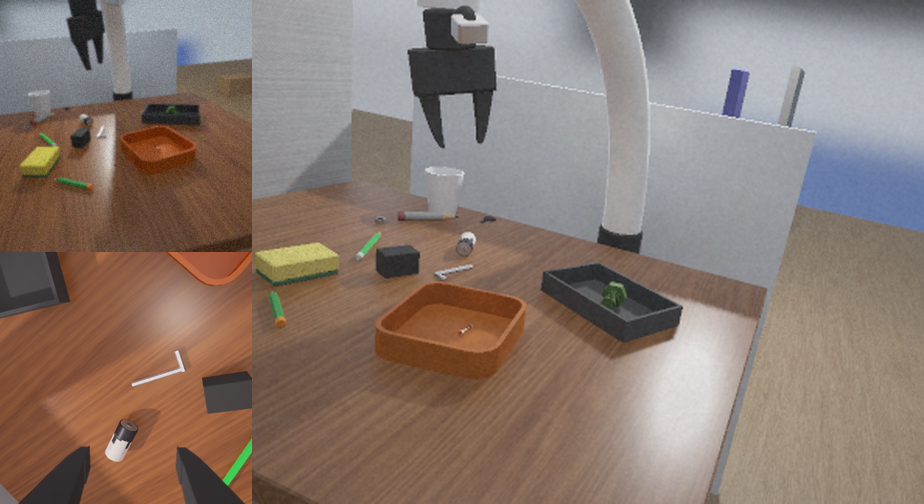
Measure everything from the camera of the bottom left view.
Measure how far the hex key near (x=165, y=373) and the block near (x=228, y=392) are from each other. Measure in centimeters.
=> 7.7 cm
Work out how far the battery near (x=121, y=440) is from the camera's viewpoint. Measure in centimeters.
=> 35.3 cm
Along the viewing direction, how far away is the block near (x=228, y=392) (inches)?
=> 11.8 in
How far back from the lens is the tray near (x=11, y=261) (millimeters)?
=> 342 mm
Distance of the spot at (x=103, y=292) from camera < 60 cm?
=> yes
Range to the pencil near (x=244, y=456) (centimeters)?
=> 34.3 cm
